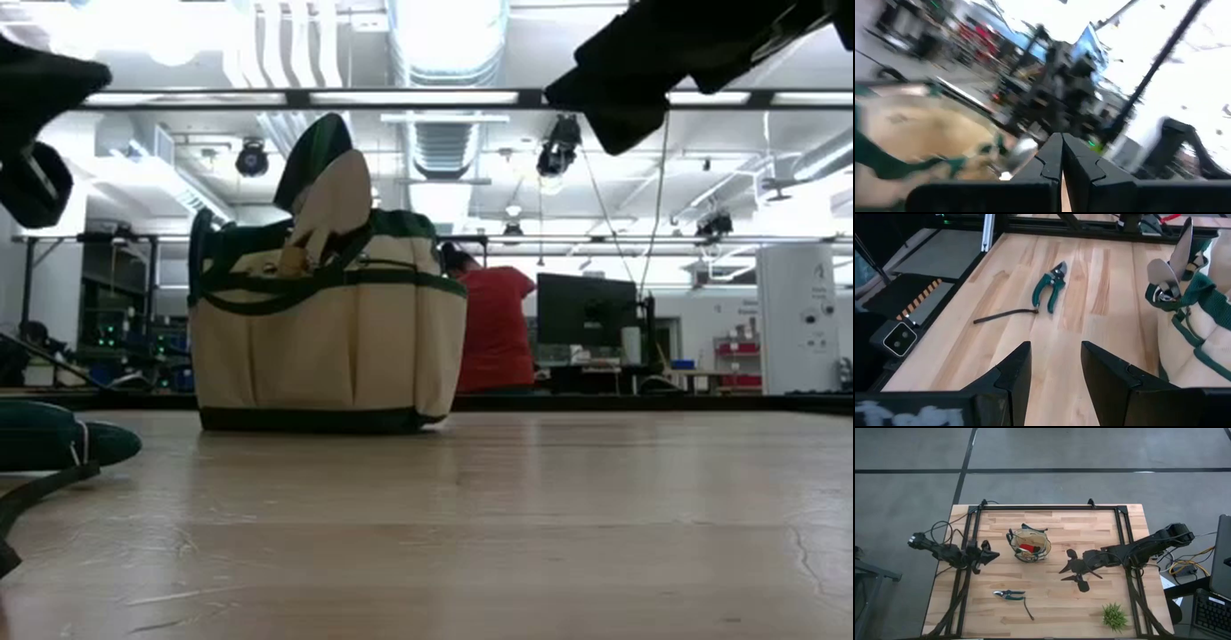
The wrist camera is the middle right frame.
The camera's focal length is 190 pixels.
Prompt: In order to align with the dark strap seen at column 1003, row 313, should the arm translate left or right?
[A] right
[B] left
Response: B

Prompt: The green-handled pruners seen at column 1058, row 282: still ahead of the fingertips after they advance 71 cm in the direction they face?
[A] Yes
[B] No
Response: B

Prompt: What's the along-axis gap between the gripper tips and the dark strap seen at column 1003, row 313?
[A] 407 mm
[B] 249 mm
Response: B

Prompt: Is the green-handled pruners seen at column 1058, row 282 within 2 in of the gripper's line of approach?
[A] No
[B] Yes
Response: B

